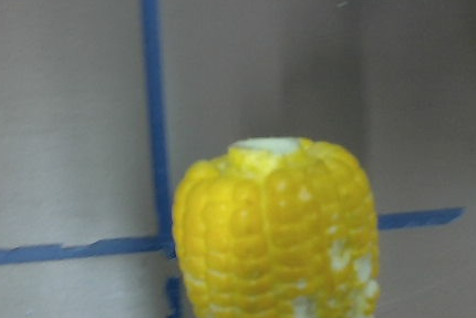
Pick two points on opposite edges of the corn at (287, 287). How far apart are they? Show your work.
Physical size ≈ 4.5 cm
Edge pixels: (188, 290), (378, 285)
Apparent size = √((378 − 188)² + (290 − 285)²) = 190 px
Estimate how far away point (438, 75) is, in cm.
30.9
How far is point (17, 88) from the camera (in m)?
0.29
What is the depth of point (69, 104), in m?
0.29
